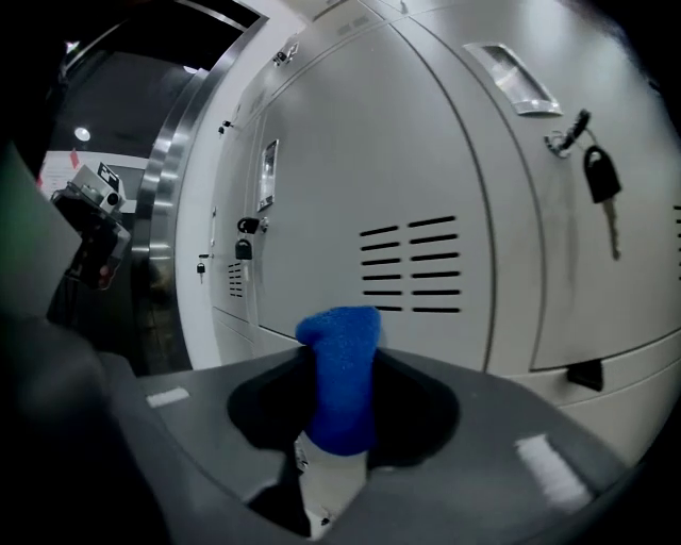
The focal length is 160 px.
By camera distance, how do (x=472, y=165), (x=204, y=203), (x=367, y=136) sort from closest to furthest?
(x=472, y=165) → (x=367, y=136) → (x=204, y=203)

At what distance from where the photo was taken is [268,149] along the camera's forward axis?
0.654ft

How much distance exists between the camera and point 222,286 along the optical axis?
313 millimetres

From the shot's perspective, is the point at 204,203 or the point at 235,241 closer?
the point at 235,241

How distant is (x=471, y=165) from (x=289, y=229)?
6.34 inches

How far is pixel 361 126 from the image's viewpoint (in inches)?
4.27

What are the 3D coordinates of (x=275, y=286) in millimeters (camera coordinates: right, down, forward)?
(-80, 21, 182)

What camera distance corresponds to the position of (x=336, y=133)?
0.124 metres

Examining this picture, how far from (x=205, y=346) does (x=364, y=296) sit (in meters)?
0.554

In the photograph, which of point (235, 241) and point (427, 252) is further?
point (235, 241)

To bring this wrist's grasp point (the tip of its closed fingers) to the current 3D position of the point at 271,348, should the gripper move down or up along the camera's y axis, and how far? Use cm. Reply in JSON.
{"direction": "down", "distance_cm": 5.5}

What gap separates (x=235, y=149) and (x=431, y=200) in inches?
18.43

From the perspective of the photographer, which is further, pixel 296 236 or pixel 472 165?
pixel 296 236

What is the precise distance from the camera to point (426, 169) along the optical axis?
8.2 cm

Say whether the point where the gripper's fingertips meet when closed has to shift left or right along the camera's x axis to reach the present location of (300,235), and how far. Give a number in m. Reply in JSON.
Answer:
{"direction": "left", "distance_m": 0.034}

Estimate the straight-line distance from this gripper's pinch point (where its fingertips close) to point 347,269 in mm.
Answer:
55

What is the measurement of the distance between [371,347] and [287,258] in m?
0.124

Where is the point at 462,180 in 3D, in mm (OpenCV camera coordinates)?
(67, -49, 70)

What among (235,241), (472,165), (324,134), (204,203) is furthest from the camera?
(204,203)

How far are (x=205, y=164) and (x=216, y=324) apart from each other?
0.518m

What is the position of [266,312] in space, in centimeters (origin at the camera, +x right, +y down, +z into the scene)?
(-10.0, 5.7, 19.7)

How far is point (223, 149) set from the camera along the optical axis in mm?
388

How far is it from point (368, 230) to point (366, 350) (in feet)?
0.248

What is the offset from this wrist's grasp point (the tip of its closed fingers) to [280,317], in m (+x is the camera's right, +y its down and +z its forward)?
(-0.065, 0.004, 0.070)

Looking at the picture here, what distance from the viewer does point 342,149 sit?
4.76 inches

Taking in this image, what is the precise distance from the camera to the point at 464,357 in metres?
0.071

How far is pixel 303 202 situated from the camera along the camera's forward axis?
0.149m
